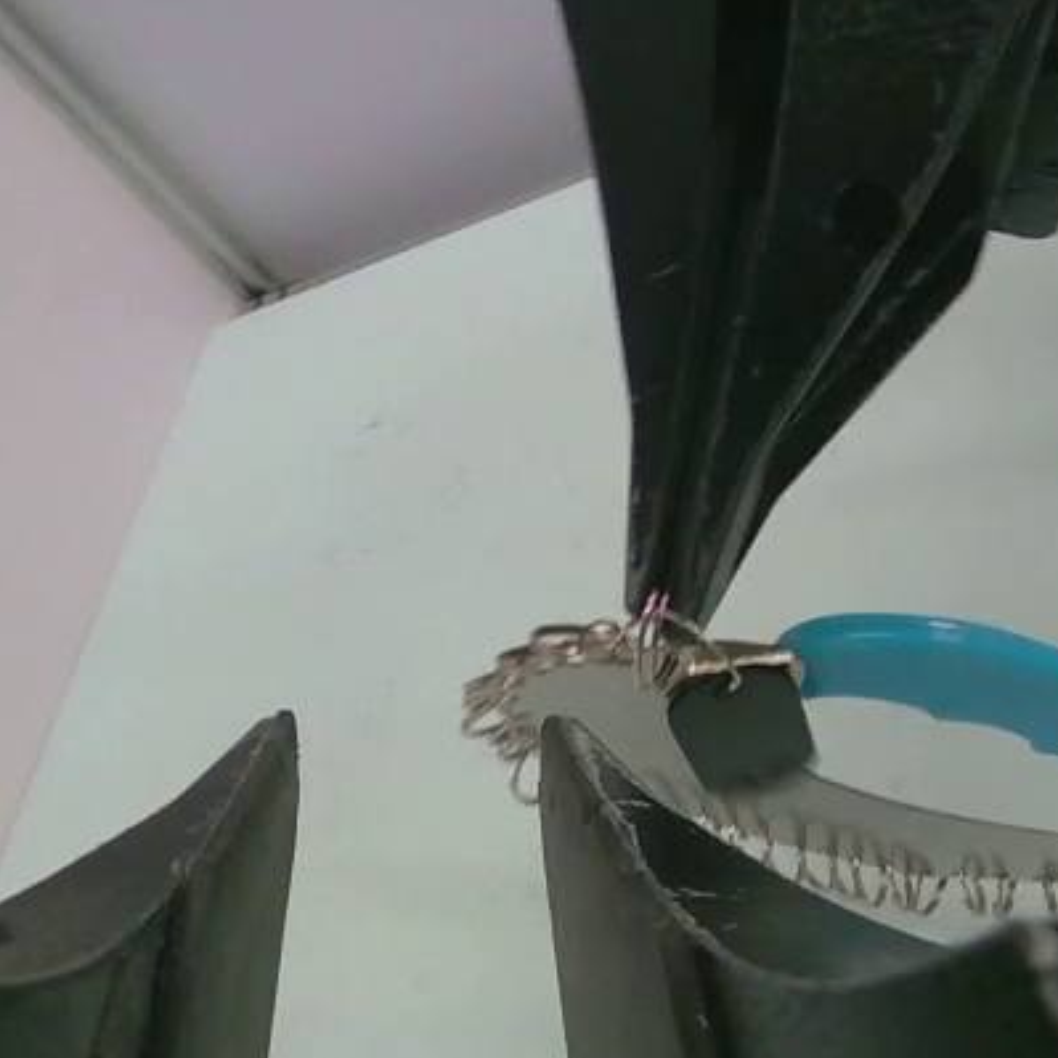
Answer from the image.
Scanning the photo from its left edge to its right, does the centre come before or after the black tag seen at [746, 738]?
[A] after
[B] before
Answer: B
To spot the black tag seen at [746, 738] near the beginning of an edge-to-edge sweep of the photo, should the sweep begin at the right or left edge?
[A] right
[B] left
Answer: A
